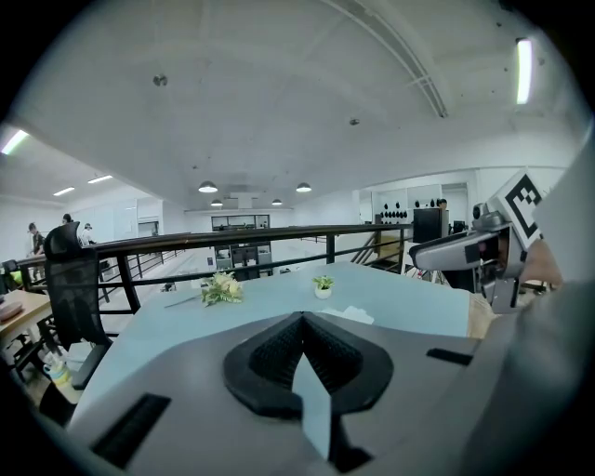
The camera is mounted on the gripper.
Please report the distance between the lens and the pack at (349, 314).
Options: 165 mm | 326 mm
326 mm
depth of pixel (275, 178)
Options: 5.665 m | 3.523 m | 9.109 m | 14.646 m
5.665 m
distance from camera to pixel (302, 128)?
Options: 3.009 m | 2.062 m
3.009 m
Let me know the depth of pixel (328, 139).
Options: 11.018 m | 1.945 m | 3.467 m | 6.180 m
3.467 m
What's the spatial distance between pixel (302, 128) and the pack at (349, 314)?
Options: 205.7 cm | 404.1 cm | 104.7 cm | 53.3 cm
404.1 cm
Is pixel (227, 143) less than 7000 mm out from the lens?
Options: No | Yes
Yes
